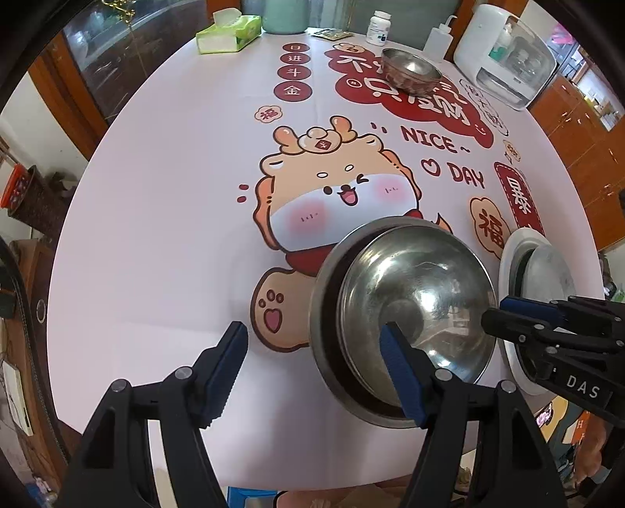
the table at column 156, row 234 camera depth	19.9 cm
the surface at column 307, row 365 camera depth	17.9 cm
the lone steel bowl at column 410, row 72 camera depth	25.7 cm
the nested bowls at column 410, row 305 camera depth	15.2 cm
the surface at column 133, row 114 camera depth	25.3 cm
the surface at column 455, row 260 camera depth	14.8 cm
